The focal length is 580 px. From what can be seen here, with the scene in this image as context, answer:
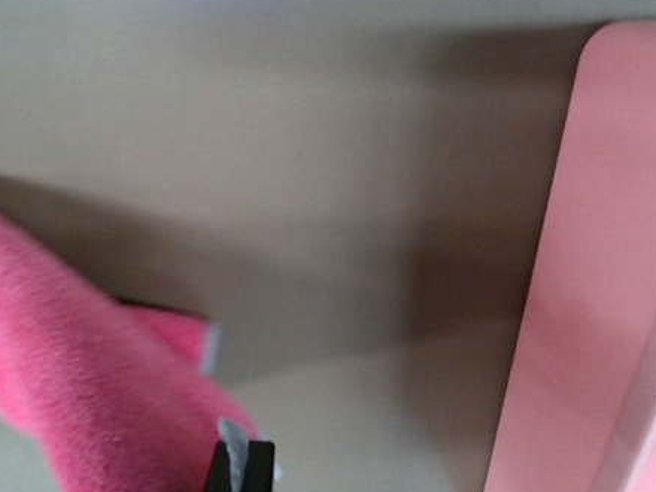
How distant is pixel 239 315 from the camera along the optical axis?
0.839ft

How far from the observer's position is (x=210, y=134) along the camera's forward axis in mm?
214

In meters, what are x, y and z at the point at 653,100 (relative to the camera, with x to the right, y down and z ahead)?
(0.094, -0.042, 0.175)

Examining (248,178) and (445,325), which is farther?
(445,325)

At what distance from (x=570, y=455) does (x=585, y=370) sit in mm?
38

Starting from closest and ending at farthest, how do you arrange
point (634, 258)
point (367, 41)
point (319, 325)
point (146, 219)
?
point (634, 258) < point (367, 41) < point (146, 219) < point (319, 325)

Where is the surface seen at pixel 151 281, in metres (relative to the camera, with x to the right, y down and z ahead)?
(-0.075, 0.015, 0.241)

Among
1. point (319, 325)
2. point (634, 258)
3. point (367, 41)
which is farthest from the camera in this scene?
point (319, 325)

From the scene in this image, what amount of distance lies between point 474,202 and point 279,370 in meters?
0.118

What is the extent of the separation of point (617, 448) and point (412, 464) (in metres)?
0.147

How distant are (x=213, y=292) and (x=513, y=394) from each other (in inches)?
6.08

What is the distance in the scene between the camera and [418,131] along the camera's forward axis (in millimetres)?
225

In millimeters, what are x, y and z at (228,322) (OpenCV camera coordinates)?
(-45, 35, 257)

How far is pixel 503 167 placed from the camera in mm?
238

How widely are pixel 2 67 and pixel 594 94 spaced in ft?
0.674

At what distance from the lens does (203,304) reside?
0.251 metres

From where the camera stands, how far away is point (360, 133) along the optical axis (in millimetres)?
222

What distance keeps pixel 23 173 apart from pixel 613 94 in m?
0.210

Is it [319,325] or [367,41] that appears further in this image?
[319,325]

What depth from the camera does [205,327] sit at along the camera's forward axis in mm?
250

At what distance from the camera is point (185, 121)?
0.210 metres

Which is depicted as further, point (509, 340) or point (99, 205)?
point (509, 340)

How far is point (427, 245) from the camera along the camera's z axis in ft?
0.823
